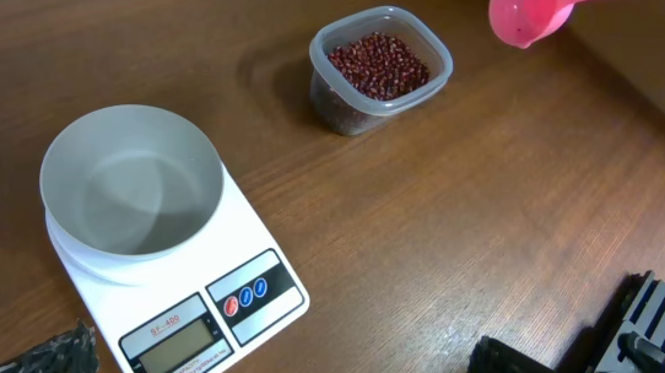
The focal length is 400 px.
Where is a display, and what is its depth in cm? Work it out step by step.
Pixel: (161, 360)
Edge pixels: (146, 369), (206, 329)
Apparent size = √((206 − 146)² + (369 − 329)²) = 72 px
True size ≈ 5.0 cm
Depth = focal length × true size ÷ apparent size = 400 × 5.0 ÷ 72 = 27.8 cm
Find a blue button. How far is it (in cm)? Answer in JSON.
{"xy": [259, 286], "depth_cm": 33.4}
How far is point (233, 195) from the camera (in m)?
0.358
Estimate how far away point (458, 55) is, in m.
0.579
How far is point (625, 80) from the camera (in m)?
0.681
